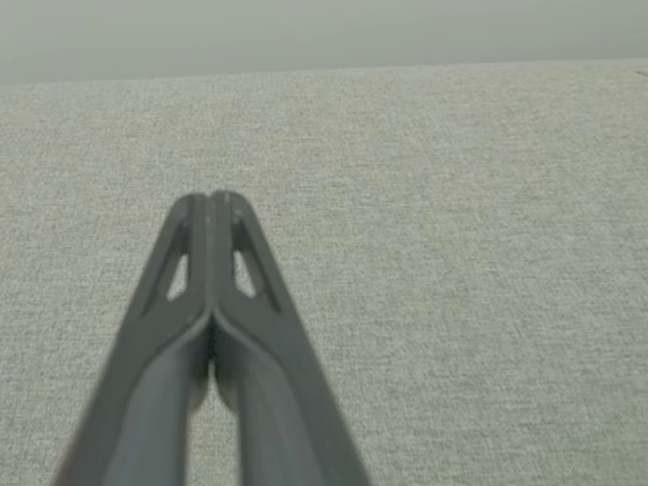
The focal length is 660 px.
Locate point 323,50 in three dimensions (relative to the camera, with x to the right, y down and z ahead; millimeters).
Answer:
(0, -202, 690)

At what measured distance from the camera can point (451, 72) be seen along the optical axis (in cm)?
47.0

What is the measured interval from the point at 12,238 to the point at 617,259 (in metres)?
0.28

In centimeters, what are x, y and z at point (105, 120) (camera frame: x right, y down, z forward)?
(-13.6, -7.7, 39.4)

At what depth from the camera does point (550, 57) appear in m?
0.71

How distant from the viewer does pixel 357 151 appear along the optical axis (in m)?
0.37

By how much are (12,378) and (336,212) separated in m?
0.17

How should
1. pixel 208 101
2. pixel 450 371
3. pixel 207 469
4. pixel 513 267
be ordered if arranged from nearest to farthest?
pixel 207 469 < pixel 450 371 < pixel 513 267 < pixel 208 101

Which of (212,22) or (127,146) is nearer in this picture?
(127,146)

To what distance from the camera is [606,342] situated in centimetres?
28.6

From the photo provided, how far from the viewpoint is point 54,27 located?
0.65 meters

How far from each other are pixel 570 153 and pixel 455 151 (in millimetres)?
59

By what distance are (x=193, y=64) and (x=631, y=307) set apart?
1.697ft

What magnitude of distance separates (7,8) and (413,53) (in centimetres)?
43.2

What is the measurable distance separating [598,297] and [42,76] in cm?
61.3

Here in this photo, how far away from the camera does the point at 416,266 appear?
0.31 meters

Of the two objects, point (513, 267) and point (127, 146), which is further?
point (127, 146)

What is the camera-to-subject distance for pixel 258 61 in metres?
0.69

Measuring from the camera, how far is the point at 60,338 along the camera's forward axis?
0.879 ft

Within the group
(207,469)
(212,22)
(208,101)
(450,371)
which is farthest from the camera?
(212,22)

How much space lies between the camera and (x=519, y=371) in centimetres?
27.4

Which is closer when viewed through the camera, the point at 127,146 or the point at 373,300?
the point at 373,300

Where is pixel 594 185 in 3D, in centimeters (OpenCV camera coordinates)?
(13.2, -3.0, 35.9)
